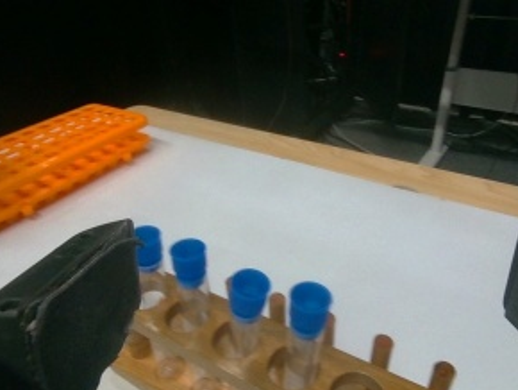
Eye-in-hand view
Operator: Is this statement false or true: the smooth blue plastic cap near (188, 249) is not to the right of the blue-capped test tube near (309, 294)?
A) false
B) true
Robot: B
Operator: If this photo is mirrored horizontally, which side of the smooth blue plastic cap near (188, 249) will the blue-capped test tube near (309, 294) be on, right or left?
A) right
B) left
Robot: B
